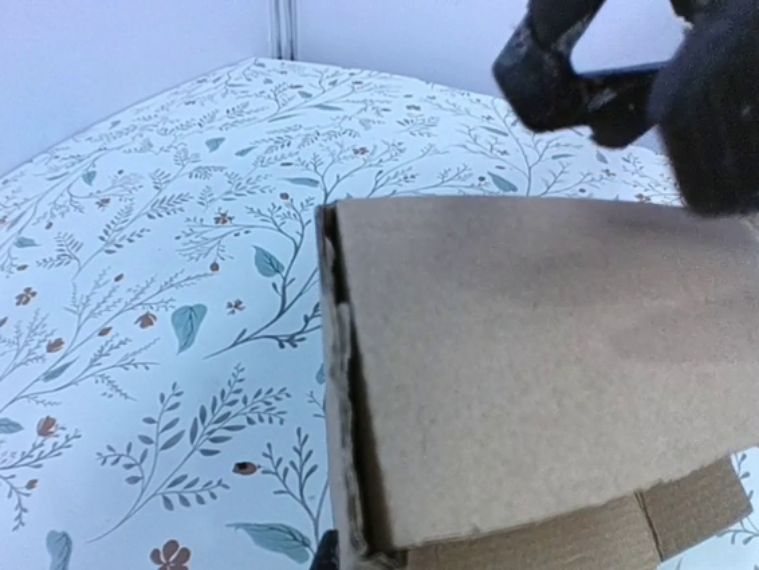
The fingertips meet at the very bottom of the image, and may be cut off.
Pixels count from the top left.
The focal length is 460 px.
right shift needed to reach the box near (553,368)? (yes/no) yes
